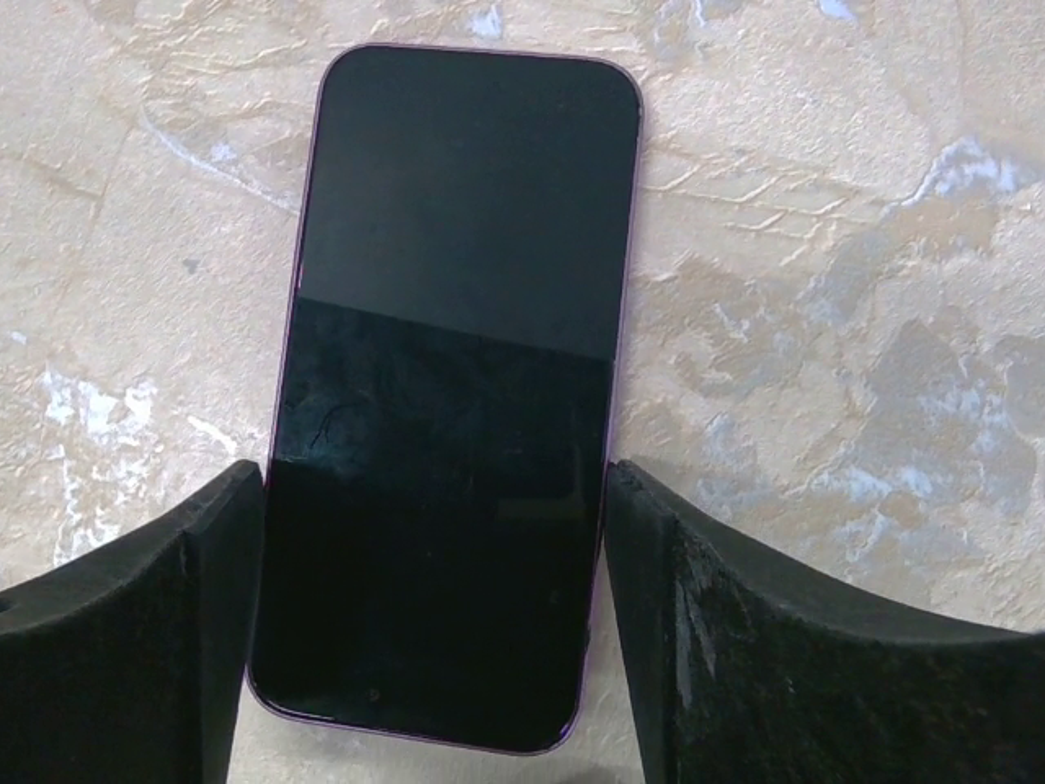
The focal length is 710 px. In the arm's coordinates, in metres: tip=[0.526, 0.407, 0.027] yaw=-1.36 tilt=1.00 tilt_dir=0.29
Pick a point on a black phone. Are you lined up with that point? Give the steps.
Black phone: at (453, 355)
Going straight down, the gripper lands at: (438, 475)
Gap right in the image ~ 0.003 m
Gap up in the image ~ 0.026 m
Image right, in the arm's axes = (cos(yaw), sin(yaw)) = (cos(-1.36), sin(-1.36)) = (0.209, -0.978)
Image up, in the arm's axes = (-sin(yaw), cos(yaw)) = (0.978, 0.209)
Move = gap right * image right + gap up * image up = 0.003 * (0.209, -0.978) + 0.026 * (0.978, 0.209) = (0.026, 0.002) m
Target = tip + move = (0.526, 0.407) + (0.026, 0.002) = (0.552, 0.409) m
Distance to move = sqrt(0.026**2 + 0.002**2) = 0.026 m
Lined up (within 0.02 m)? 0.026 >= 0.02, so no
